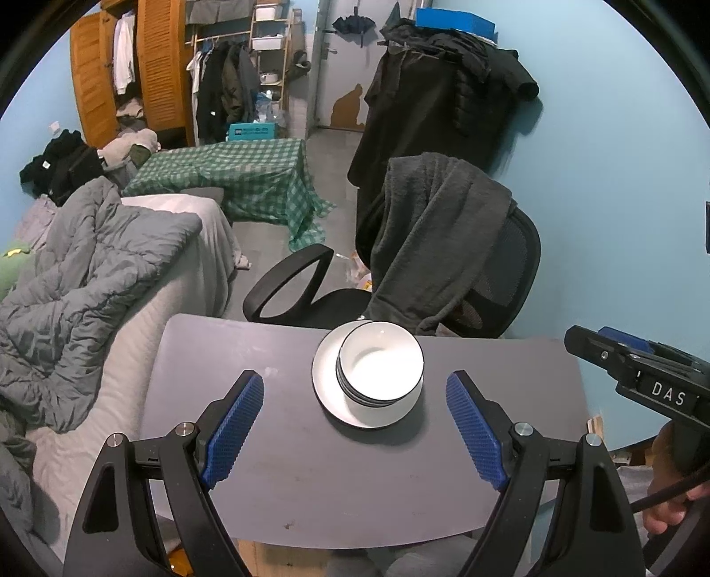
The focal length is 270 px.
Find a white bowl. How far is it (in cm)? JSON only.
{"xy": [380, 359], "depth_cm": 34.0}
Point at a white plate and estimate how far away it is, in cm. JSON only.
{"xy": [356, 415], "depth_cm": 35.4}
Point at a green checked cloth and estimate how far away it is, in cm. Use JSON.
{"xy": [265, 177], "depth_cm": 128.0}
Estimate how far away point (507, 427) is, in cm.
7.9
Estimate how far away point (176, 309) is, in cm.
76.1
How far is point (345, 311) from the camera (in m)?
0.739
